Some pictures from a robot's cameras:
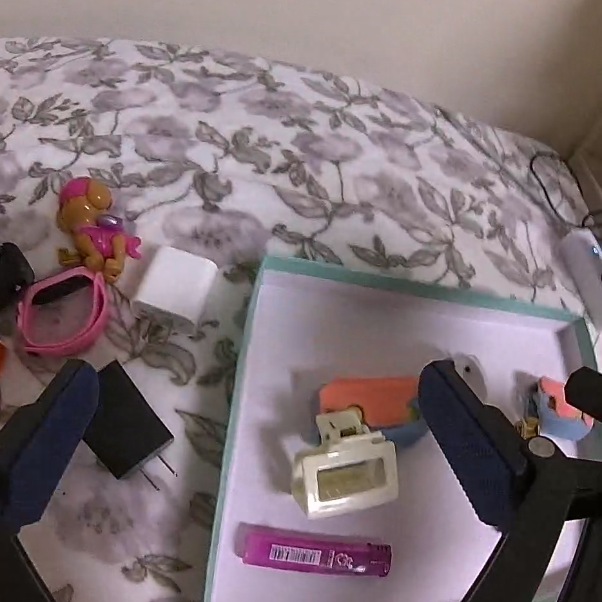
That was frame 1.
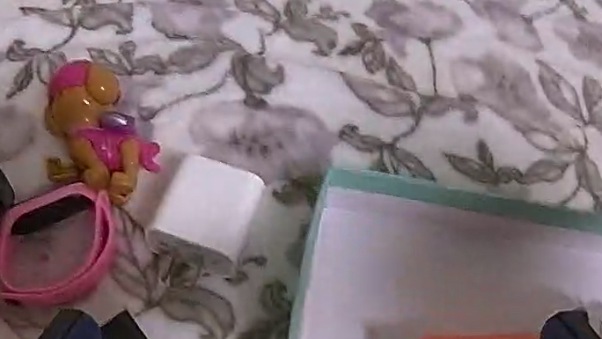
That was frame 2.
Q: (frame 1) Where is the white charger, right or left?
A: left
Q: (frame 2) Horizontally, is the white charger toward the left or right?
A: left
